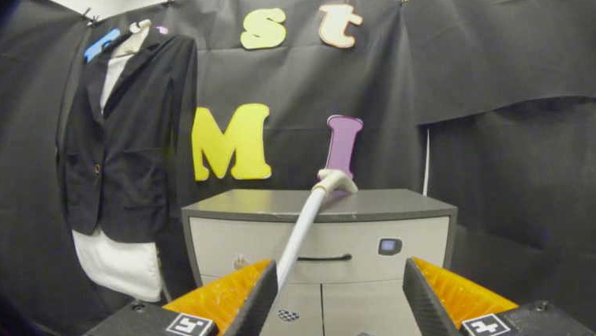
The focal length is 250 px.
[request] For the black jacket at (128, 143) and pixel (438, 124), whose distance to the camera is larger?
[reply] pixel (438, 124)
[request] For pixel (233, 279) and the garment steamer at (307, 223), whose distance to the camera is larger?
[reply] garment steamer at (307, 223)
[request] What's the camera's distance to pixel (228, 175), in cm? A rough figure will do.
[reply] 95
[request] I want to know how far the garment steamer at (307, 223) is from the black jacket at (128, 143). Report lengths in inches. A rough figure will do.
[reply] 19
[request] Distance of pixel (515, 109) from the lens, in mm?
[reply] 465
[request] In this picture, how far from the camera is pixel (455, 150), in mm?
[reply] 749
